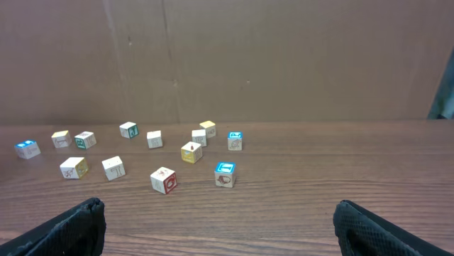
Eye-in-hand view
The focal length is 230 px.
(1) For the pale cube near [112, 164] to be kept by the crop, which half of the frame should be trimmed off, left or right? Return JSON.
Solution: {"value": "right"}
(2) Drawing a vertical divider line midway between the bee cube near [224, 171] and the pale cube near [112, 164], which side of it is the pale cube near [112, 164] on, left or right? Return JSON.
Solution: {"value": "left"}
